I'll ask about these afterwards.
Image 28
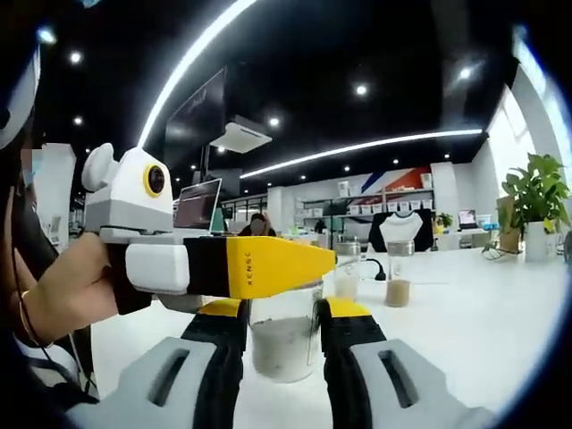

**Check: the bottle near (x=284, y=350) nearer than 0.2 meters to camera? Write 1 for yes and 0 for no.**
1

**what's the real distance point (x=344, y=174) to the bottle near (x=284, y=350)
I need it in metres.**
5.84

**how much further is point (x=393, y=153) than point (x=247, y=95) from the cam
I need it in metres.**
1.76

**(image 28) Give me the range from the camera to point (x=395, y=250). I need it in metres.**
0.29

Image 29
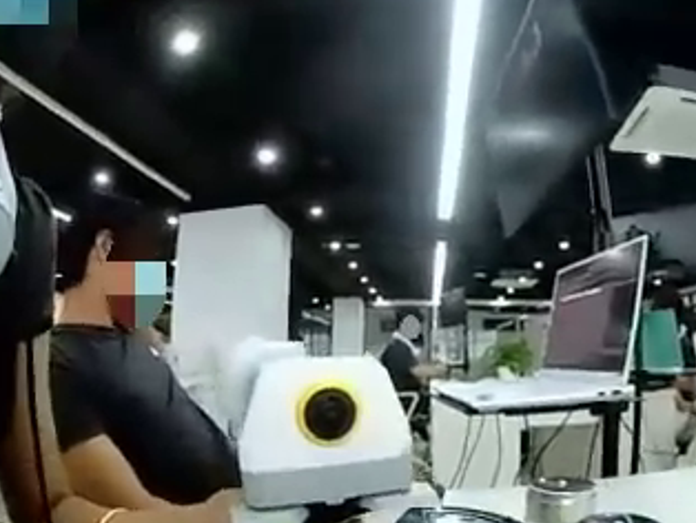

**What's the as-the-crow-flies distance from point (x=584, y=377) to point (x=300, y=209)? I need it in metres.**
5.11

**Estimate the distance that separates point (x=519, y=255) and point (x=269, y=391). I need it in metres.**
5.74

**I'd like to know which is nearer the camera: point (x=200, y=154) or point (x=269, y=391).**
point (x=269, y=391)

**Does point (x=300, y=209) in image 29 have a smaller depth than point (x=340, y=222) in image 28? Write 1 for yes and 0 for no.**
0

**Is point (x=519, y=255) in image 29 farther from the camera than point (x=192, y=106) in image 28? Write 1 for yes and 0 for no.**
1

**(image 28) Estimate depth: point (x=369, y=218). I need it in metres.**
4.76

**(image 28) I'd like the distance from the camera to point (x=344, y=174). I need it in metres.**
5.48

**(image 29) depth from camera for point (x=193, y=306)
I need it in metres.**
4.96

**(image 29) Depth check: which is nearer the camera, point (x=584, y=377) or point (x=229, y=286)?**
point (x=584, y=377)

